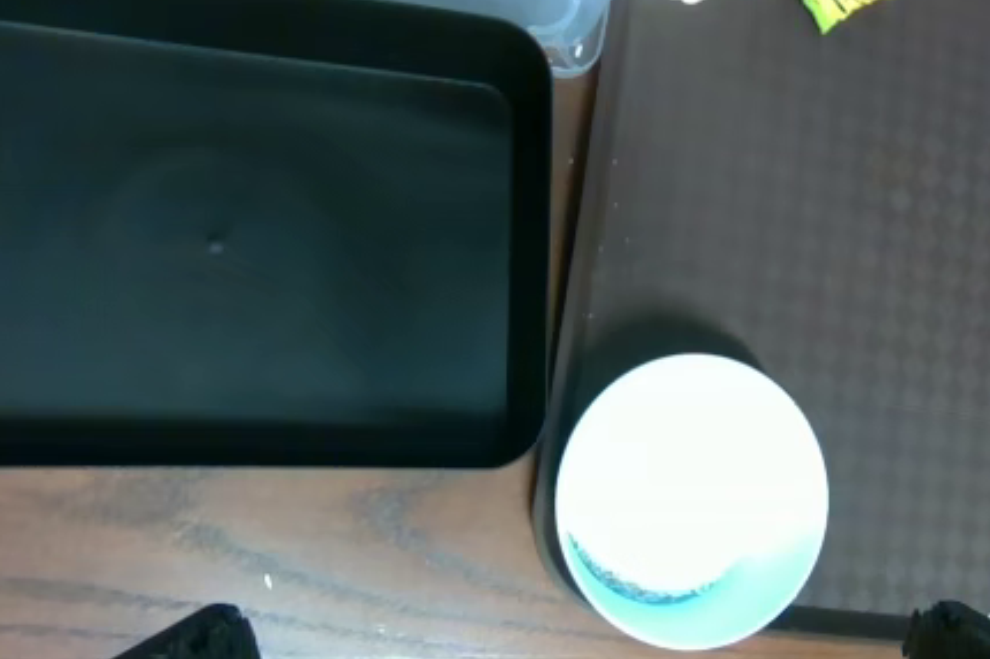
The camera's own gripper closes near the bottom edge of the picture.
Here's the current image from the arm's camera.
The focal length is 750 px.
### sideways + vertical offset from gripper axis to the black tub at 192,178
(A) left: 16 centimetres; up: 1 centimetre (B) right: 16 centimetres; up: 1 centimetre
A

